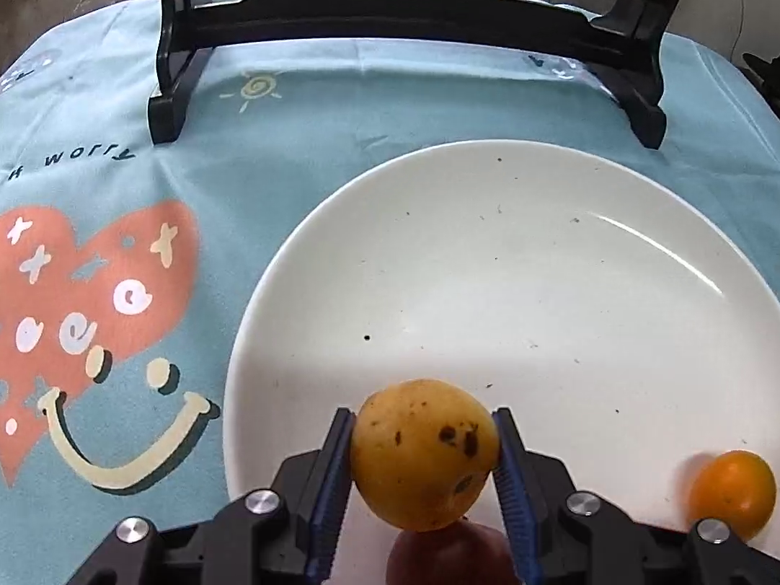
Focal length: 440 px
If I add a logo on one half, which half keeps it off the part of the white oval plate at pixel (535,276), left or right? left
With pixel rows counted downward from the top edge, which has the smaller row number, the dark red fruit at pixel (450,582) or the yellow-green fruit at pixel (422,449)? the yellow-green fruit
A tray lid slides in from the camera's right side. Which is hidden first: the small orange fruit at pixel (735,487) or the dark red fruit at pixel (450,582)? the small orange fruit
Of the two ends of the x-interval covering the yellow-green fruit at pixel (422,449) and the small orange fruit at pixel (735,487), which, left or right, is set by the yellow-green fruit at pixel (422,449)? left
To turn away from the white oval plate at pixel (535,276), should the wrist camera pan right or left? left
